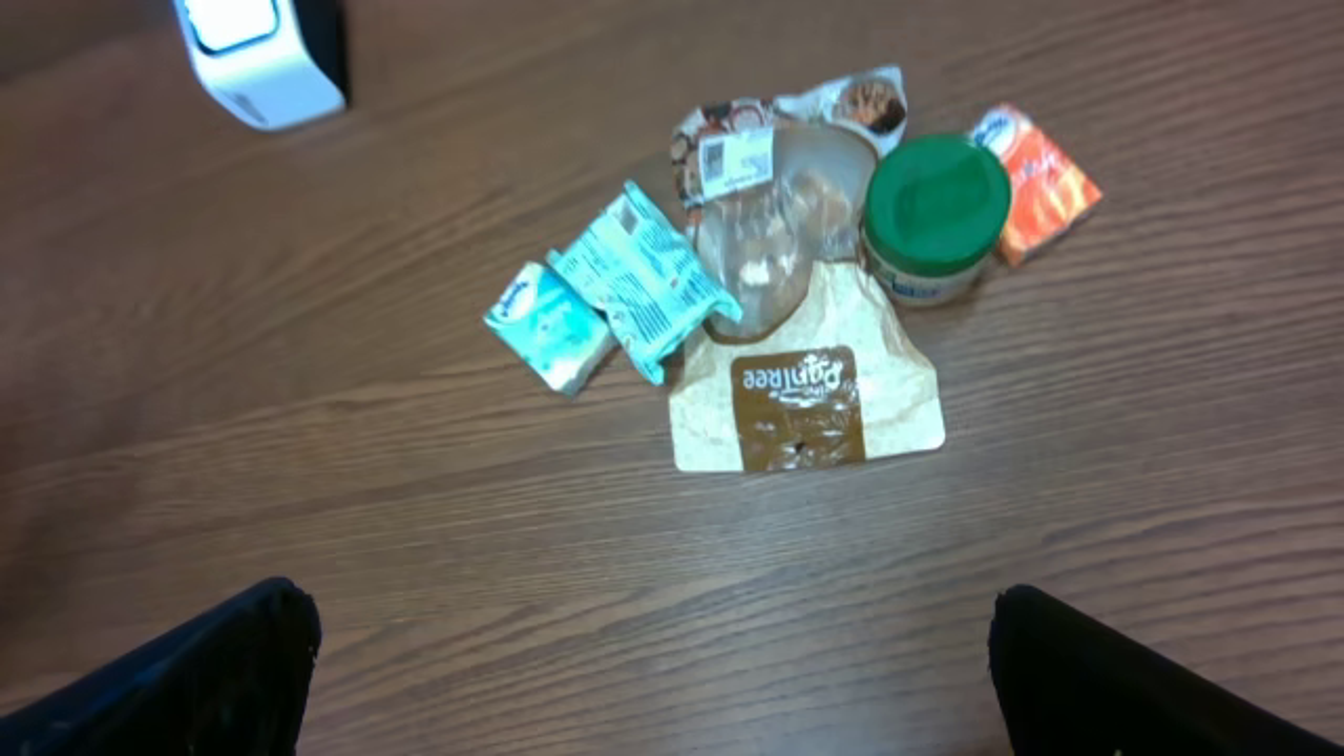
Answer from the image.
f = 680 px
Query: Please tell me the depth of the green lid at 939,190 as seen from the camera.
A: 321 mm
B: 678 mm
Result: A
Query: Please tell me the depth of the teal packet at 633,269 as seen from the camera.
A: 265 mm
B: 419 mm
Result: B
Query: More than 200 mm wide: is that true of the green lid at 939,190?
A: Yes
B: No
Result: B
